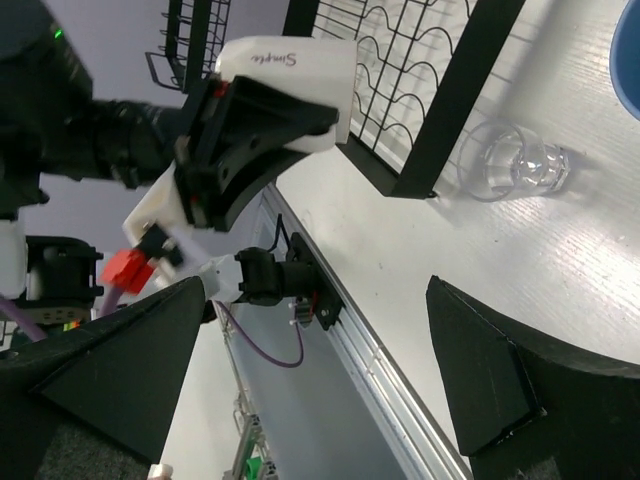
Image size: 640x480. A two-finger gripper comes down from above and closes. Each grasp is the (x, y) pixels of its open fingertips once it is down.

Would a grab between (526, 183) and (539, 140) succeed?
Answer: No

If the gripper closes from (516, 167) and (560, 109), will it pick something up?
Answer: Yes

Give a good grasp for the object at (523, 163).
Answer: [[502, 205], [550, 119]]

